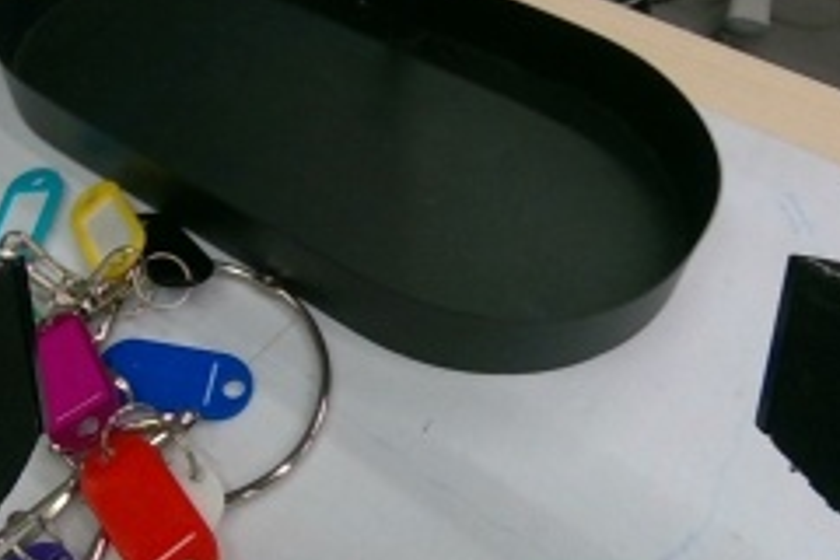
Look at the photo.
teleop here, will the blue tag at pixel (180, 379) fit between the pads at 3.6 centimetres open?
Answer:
Yes.
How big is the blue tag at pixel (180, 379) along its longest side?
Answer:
Roughly 4.1 centimetres at its longest.
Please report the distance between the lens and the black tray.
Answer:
Approximately 30.1 centimetres.
